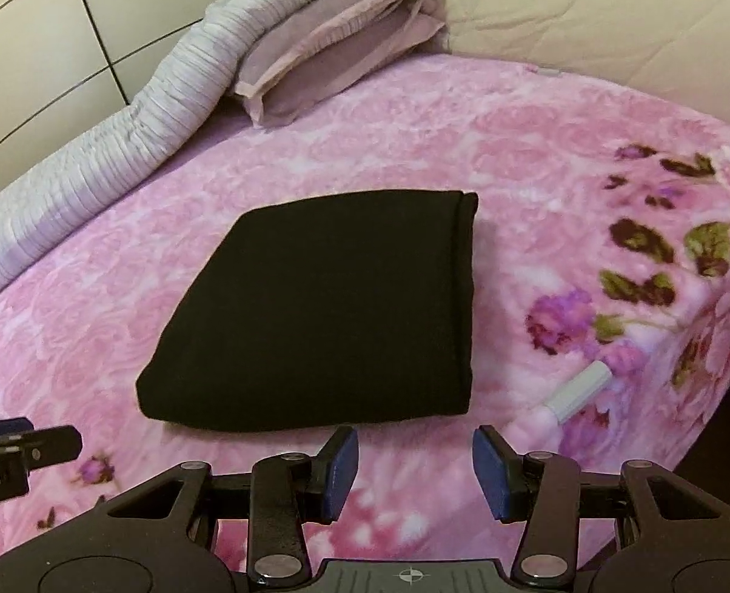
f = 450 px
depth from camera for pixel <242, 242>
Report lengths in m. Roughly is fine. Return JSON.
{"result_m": 0.40}

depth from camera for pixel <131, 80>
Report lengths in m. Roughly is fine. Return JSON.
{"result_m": 1.75}

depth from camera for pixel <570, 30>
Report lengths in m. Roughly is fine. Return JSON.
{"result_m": 0.58}

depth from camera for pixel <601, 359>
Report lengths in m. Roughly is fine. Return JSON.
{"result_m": 0.26}

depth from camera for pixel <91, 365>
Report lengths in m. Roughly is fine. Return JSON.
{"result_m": 0.44}

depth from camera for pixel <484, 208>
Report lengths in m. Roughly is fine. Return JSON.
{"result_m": 0.42}

